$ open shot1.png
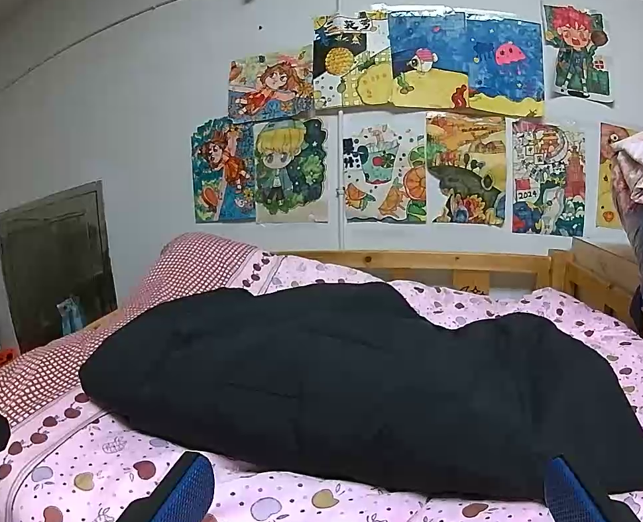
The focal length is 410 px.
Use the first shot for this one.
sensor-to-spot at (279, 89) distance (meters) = 1.32
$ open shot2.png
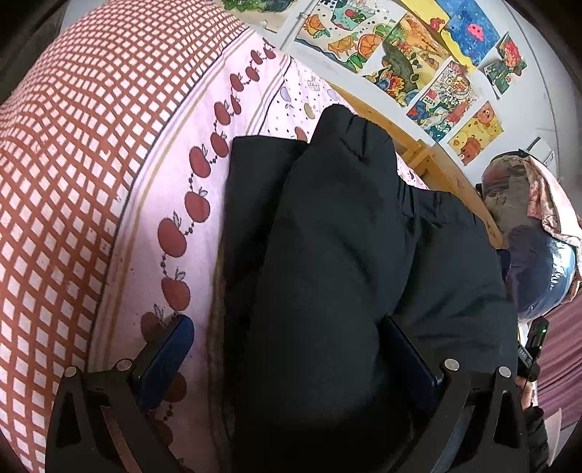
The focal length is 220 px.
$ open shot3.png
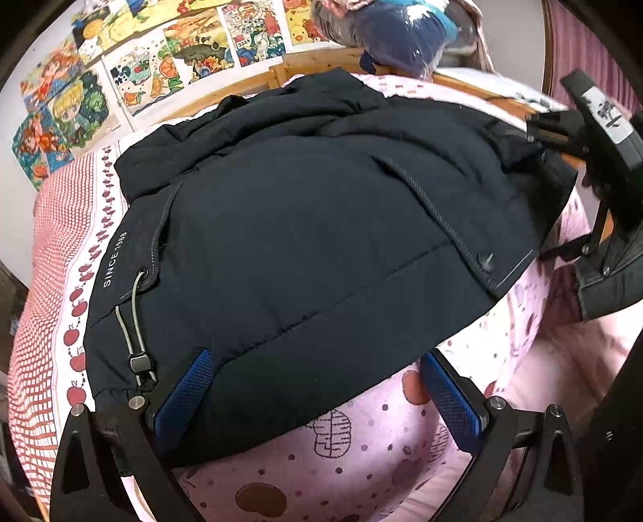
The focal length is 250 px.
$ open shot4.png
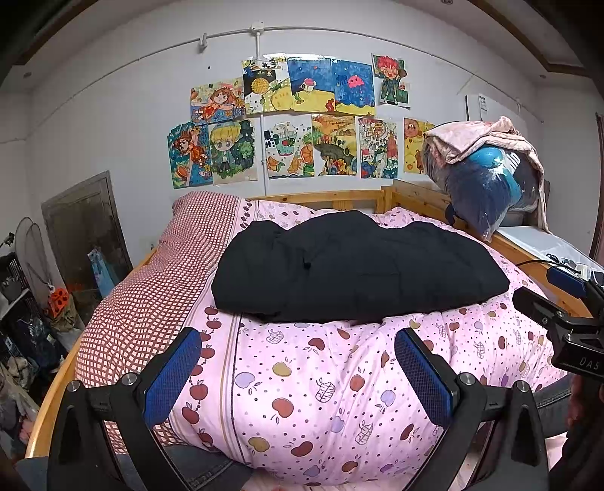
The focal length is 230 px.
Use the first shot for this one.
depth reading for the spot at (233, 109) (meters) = 1.37
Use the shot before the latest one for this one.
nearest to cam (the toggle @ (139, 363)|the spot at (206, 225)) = toggle @ (139, 363)
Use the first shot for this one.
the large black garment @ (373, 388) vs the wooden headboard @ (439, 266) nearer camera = large black garment
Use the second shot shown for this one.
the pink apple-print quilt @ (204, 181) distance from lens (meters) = 0.12
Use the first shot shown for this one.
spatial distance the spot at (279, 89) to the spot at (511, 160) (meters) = 0.80
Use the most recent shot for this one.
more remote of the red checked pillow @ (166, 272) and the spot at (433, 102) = spot at (433, 102)
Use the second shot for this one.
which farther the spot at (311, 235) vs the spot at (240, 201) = spot at (240, 201)
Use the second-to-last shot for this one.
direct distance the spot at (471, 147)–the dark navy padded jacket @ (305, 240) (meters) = 0.16
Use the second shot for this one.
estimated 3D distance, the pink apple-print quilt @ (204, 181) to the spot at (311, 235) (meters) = 0.08
